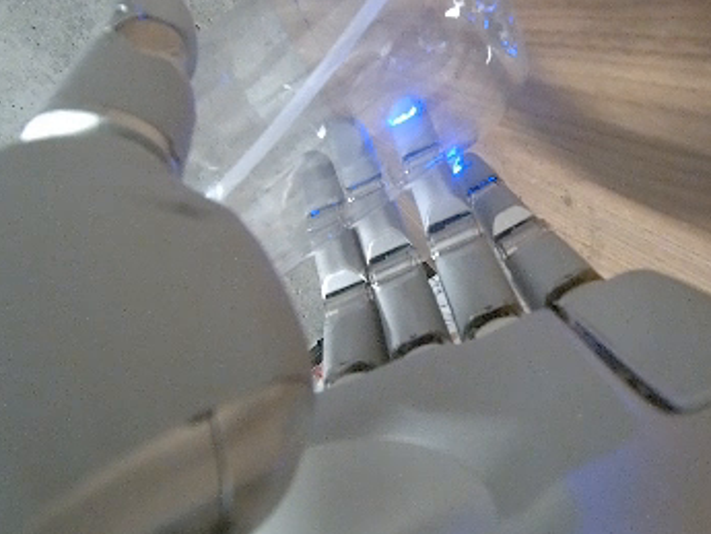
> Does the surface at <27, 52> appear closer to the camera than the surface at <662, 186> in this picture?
no
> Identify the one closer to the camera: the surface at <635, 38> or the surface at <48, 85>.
the surface at <635, 38>
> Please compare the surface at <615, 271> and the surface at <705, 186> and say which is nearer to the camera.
the surface at <705, 186>
